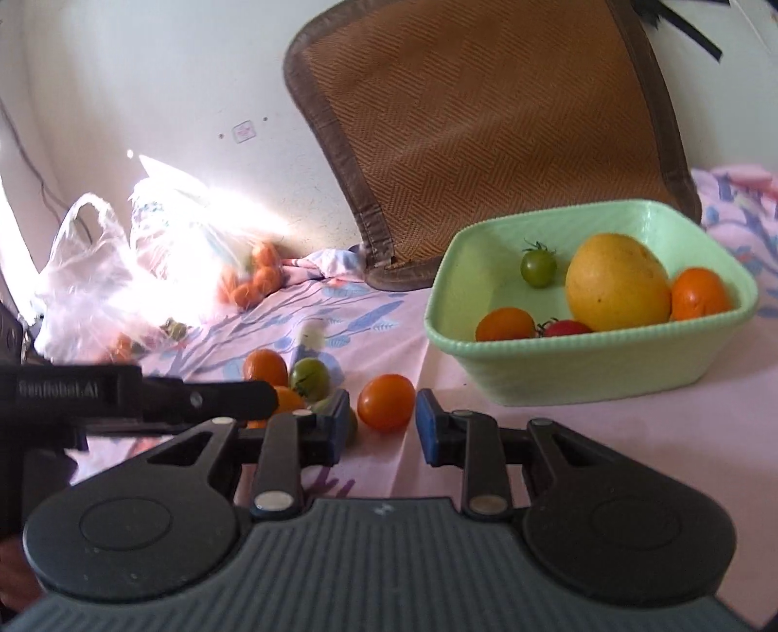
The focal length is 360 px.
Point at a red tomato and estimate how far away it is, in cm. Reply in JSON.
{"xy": [387, 400], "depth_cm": 17.9}
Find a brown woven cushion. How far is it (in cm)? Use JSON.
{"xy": [450, 114], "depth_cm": 32.4}
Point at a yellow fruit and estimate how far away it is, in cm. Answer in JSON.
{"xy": [617, 286], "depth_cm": 14.8}
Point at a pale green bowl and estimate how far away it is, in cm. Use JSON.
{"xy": [479, 279], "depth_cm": 26.2}
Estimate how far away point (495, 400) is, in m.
0.17
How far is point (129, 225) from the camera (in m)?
0.50
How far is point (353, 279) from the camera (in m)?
0.41
